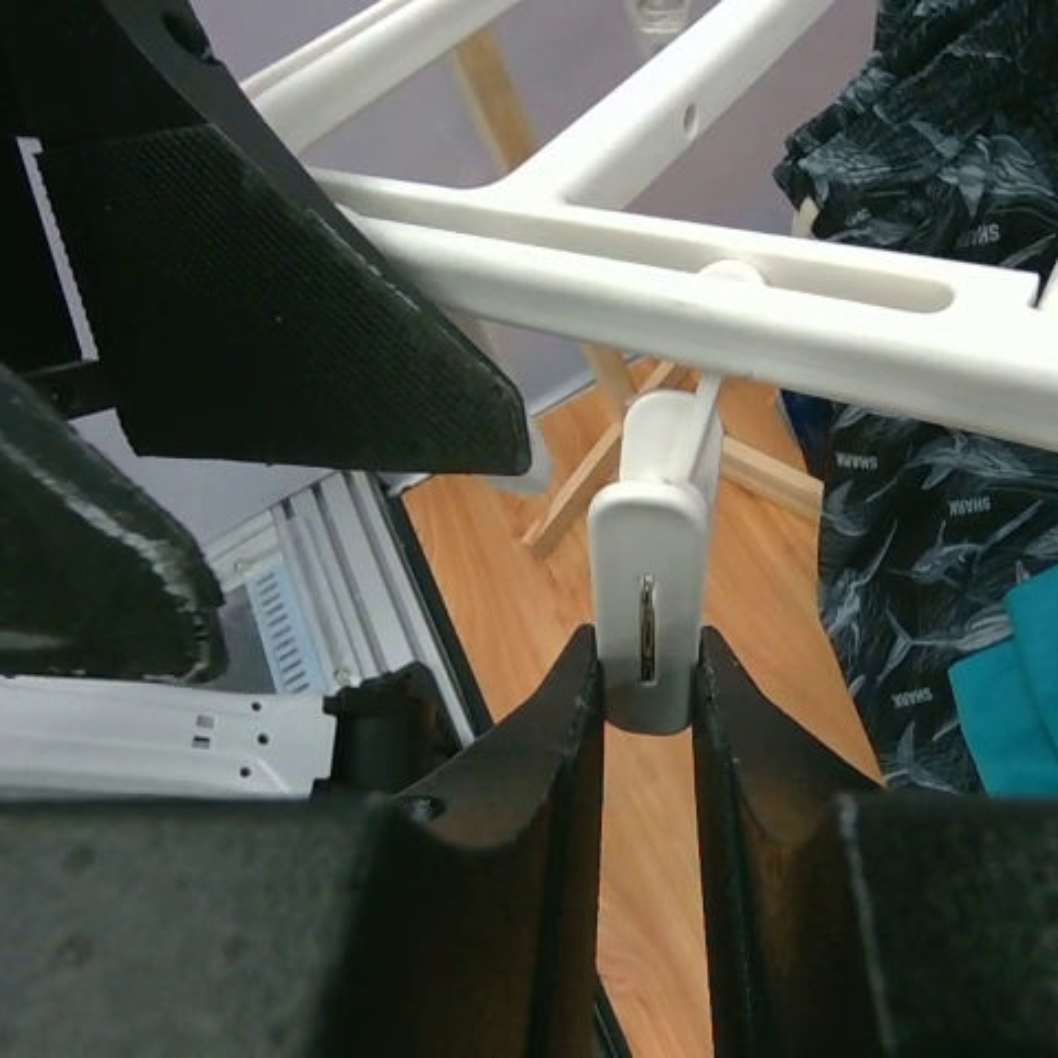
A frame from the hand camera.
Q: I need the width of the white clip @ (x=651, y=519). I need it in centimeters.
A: 1.6 centimeters
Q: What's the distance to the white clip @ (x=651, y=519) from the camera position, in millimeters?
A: 112 millimeters
